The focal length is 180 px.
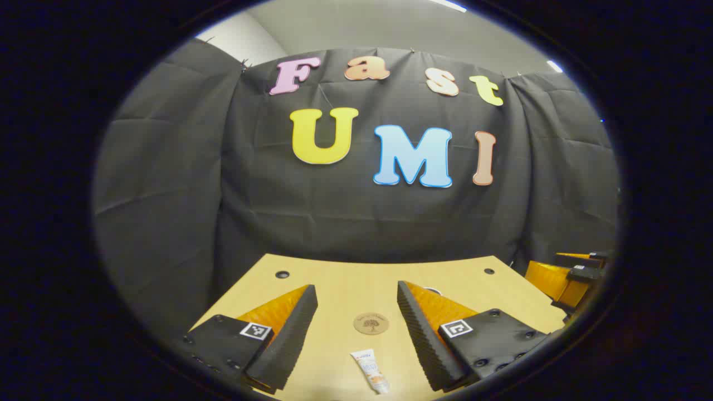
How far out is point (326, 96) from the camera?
975mm

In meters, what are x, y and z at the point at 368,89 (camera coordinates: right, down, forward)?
(0.078, -0.850, 0.955)

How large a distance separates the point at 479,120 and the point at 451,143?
1.249 ft

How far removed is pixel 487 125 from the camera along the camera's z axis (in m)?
0.906

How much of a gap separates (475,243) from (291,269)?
1111 mm

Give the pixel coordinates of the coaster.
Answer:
(370, 323)

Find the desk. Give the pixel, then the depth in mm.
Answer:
[334,284], 508 mm

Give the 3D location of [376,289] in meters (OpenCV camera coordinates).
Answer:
(0.061, 0.309, 0.490)

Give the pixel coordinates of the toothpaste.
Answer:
(371,370)

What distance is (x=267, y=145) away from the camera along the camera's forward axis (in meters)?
0.984

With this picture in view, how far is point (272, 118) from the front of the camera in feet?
3.219

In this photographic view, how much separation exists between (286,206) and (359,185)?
0.456 m

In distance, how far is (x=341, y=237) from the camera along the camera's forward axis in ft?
3.250

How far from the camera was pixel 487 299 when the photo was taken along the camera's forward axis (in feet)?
1.175

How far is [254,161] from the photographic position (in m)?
0.984

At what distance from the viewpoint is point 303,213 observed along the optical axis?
3.241 feet

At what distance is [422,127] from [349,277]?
0.984 metres
